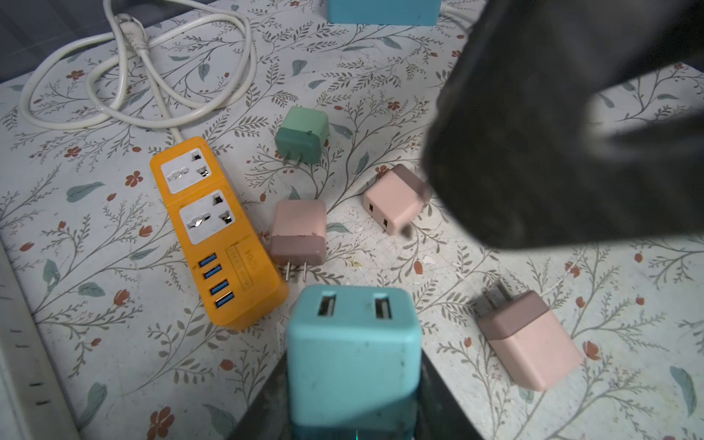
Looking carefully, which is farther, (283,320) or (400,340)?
(283,320)

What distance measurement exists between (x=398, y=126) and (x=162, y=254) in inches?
9.99

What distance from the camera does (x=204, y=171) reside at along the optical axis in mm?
210

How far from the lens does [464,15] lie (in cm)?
35.5

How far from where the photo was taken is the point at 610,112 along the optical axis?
11.12 inches

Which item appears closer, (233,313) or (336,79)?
(233,313)

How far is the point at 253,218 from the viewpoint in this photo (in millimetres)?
224

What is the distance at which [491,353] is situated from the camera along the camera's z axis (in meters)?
0.180

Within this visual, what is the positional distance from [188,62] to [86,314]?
288 mm

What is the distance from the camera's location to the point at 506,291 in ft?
0.650

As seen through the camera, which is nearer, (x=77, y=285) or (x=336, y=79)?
(x=77, y=285)

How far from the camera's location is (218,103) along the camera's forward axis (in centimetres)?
25.7

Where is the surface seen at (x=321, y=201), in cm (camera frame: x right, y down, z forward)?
(-2.5, -1.4, 20.4)

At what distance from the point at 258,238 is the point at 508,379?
0.201 metres

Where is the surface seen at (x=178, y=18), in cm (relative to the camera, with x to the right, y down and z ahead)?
(-25.5, -27.7, 36.2)

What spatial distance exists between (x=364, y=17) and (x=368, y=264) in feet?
1.104

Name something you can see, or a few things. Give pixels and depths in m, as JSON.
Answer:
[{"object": "orange power strip", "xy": [213, 227], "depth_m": 0.187}, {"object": "teal plug", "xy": [353, 350], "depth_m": 0.069}]

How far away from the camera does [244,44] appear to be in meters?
0.337
